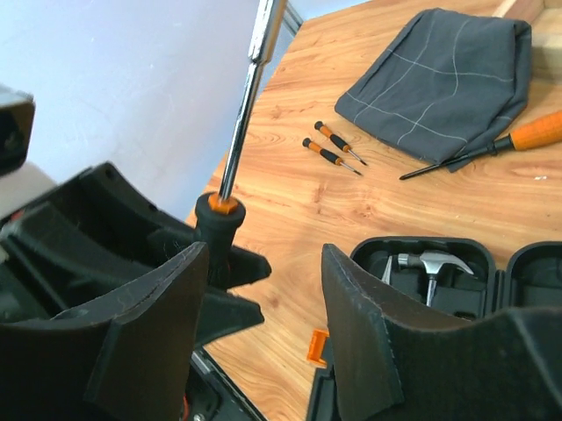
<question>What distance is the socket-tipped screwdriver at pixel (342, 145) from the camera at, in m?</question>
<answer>0.512</answer>
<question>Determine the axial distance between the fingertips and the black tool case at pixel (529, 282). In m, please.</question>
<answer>0.052</answer>
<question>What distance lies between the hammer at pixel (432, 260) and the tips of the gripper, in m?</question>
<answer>0.238</answer>
